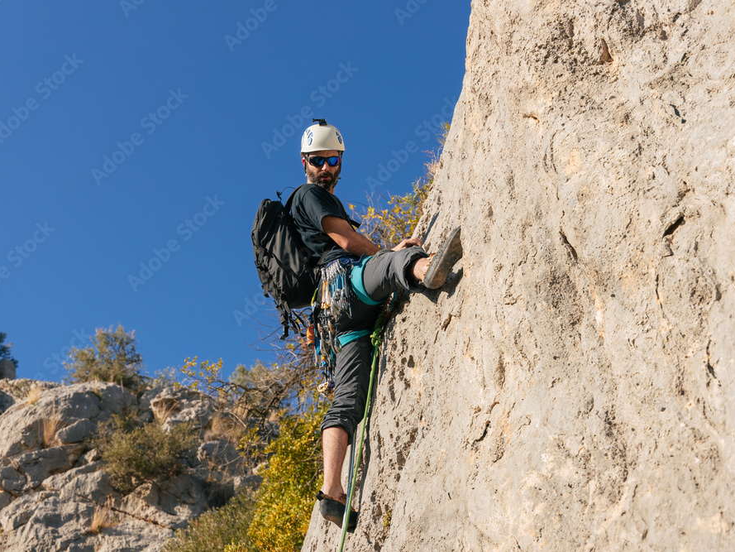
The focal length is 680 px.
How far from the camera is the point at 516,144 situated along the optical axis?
134 inches

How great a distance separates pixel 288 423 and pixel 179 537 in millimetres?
3653

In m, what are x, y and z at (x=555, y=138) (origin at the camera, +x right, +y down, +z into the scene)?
(0.85, -0.62, 3.08)

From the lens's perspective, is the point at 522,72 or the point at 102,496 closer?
the point at 522,72

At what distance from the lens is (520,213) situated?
3.24 metres

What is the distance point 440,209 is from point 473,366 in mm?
1589

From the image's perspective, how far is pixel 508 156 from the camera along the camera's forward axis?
346 cm

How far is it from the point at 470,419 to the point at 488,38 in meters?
2.19

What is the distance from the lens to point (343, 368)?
175 inches

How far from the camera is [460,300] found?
12.5ft

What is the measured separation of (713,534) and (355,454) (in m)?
2.56

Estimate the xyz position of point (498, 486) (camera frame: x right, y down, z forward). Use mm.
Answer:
(564, 907, 2935)

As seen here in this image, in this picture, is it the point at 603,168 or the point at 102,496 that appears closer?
the point at 603,168

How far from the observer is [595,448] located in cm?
260

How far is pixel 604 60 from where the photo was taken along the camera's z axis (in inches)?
123

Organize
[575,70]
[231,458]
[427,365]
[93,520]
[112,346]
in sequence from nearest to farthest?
[575,70] → [427,365] → [93,520] → [231,458] → [112,346]

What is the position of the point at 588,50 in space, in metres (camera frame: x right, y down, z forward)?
(1.02, -1.04, 3.16)

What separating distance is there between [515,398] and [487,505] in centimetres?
48

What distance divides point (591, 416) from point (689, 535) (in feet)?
1.81

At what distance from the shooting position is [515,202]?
10.8 feet

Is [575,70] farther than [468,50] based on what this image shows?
No

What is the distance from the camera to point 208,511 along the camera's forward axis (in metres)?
11.7

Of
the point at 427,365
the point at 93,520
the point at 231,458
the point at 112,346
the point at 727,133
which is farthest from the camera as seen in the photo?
the point at 112,346
